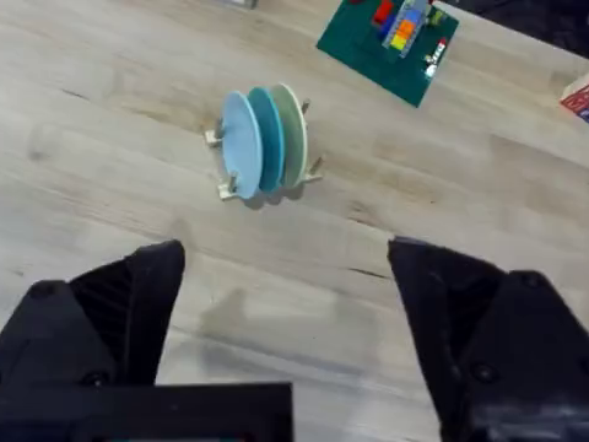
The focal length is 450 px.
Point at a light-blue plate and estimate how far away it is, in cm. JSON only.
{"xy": [242, 143], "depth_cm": 46.2}
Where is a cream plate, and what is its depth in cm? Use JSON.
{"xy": [293, 129], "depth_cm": 45.3}
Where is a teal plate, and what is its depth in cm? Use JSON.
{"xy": [269, 135], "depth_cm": 45.1}
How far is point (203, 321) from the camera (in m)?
0.50
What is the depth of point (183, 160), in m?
0.53
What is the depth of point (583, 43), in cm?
187.9
